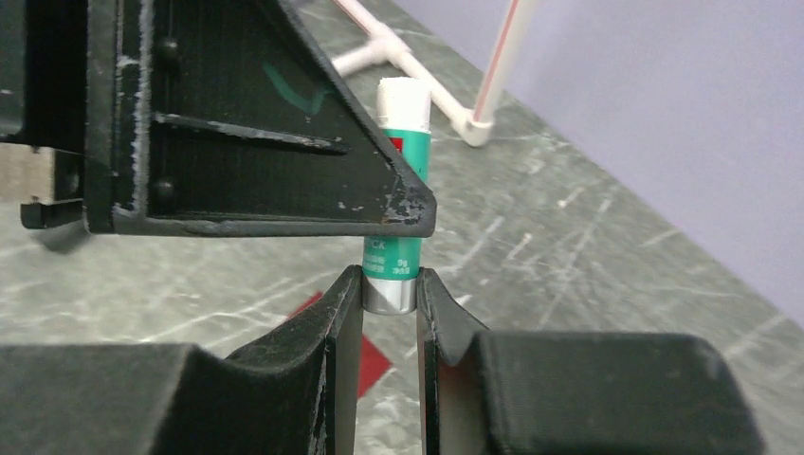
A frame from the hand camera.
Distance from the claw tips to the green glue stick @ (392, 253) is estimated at 2 cm.
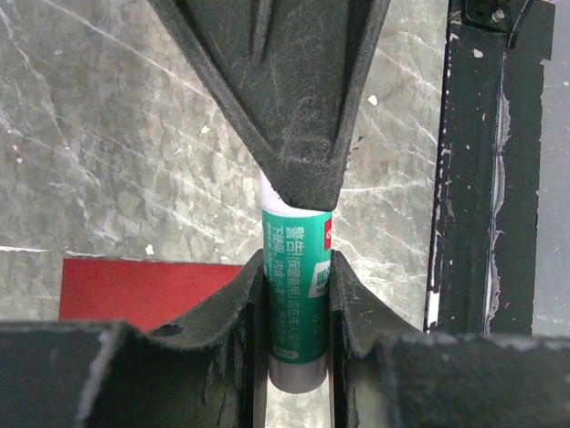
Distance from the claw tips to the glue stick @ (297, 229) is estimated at 5 cm.
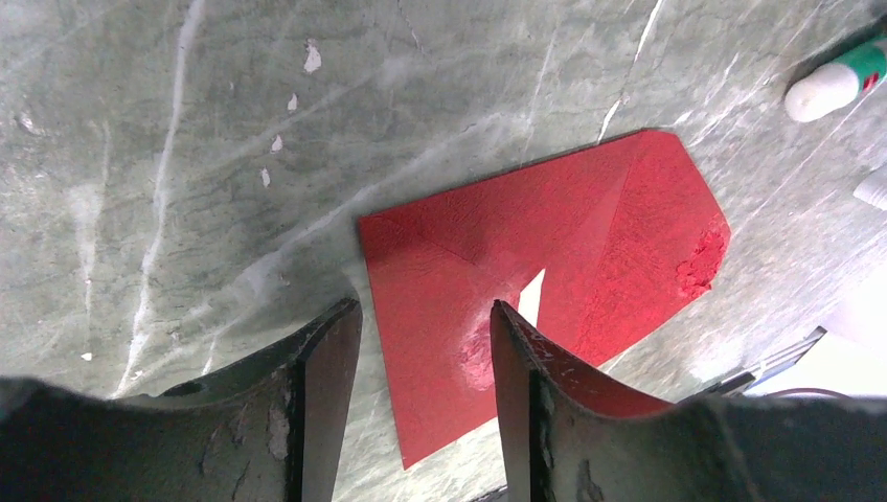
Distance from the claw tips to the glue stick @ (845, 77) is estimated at 20 cm.
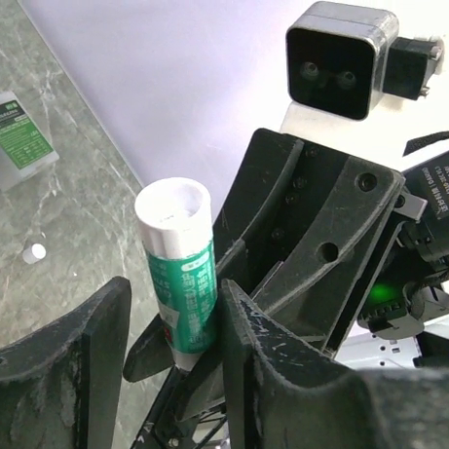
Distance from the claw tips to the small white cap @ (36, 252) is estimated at 41 cm.
